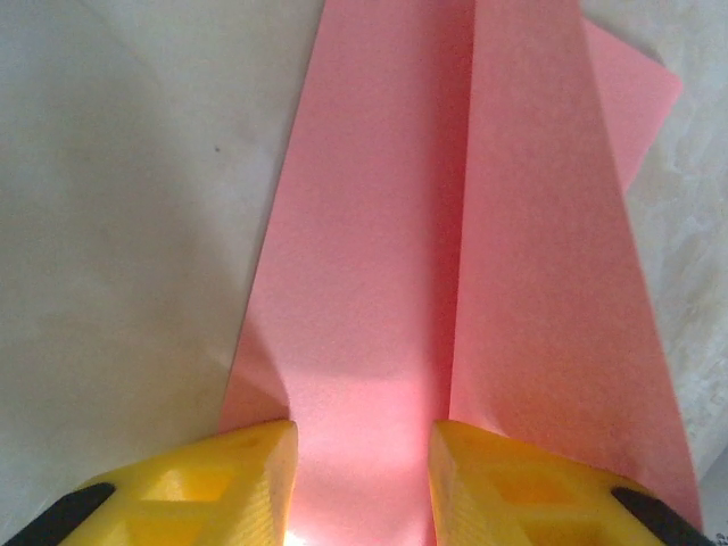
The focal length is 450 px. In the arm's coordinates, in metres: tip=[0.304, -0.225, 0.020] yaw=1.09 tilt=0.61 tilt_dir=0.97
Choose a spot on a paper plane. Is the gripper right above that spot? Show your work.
Paper plane: pixel (455, 228)
Spot straight below the gripper: (343, 420)
Offset right in the picture ≈ 0.028 m
Offset up in the picture ≈ 0.039 m
Picture right, in the arm's axes = (cos(yaw), sin(yaw)) = (cos(1.09), sin(1.09)) = (0.462, 0.887)
Picture up, in the arm's axes = (-sin(yaw), cos(yaw)) = (-0.887, 0.462)
Move = offset right × picture right + offset up × picture up = 0.028 × (0.462, 0.887) + 0.039 × (-0.887, 0.462) = (-0.022, 0.043) m
Target = tip + move = (0.304, -0.225) + (-0.022, 0.043) = (0.282, -0.182) m
Distance to move = √((-0.022)² + 0.043²) = 0.048 m
Lined up (within 0.02 m)? 0.048 ≥ 0.02, so no
